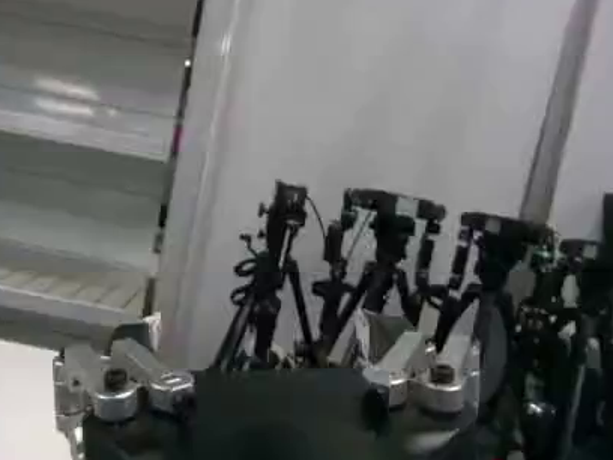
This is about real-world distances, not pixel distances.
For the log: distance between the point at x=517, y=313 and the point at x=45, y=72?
~1.39 m
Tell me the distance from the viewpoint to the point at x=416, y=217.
~1.23 m
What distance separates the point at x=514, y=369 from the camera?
~1.24 m
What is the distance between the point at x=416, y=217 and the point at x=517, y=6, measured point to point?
~0.85 m
